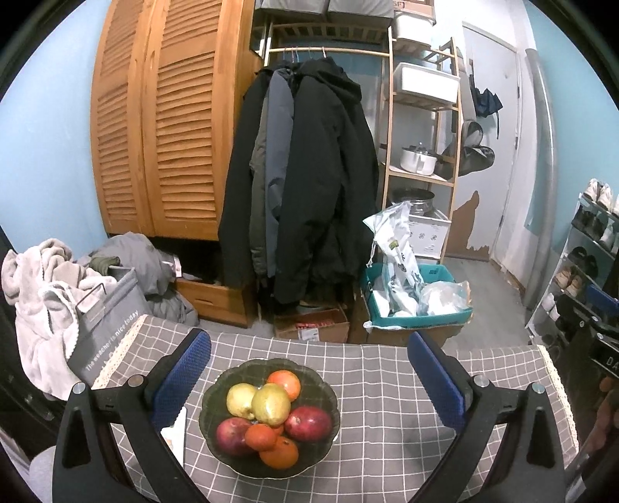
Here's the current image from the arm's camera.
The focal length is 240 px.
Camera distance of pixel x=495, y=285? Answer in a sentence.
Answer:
Measured from the camera, pixel x=495, y=285 is 137.7 cm away.
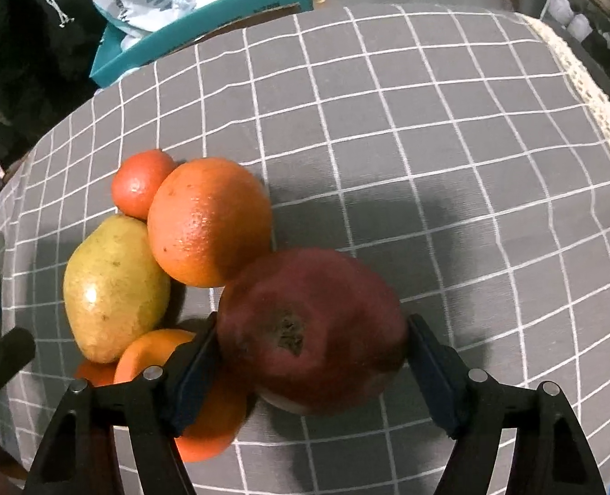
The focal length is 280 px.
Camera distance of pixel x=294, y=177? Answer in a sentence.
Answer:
Measured from the camera, pixel x=294, y=177 is 15.7 cm away.
